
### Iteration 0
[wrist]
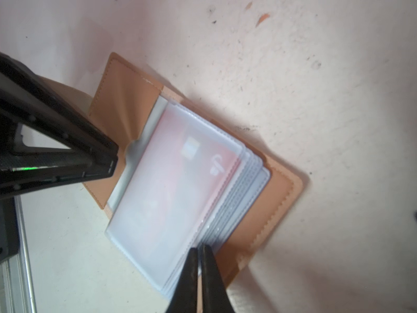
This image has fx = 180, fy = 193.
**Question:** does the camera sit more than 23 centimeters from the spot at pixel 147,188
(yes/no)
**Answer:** no

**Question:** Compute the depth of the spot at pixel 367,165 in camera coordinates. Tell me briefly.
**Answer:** 7.9 centimeters, roughly.


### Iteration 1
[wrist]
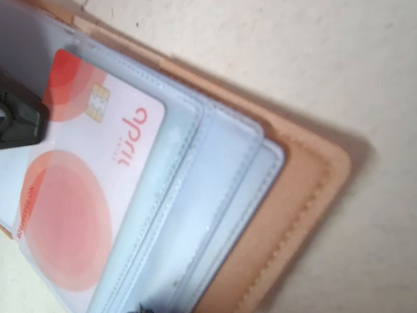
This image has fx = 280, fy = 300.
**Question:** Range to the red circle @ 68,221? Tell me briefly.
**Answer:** About 10.1 centimeters from the camera.

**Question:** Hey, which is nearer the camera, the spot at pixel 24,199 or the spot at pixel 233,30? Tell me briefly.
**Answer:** The spot at pixel 233,30 is closest.

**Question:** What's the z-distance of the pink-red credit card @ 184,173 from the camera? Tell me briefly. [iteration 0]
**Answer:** Depth: 10.0 centimeters.

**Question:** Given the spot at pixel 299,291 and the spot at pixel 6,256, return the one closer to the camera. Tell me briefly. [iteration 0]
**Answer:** Closer: the spot at pixel 299,291

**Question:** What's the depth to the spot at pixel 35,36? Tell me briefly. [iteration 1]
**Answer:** 10.3 centimeters or so.

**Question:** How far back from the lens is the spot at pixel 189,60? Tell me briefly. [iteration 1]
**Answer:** The spot at pixel 189,60 sits about 8.6 centimeters away.

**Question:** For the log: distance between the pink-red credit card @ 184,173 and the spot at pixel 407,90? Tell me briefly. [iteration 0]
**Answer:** Around 10.4 centimeters.

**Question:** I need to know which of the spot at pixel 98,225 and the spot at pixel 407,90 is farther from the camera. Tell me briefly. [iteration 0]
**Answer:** The spot at pixel 98,225.

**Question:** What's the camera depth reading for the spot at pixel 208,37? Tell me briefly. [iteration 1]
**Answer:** That's 8.3 centimeters.

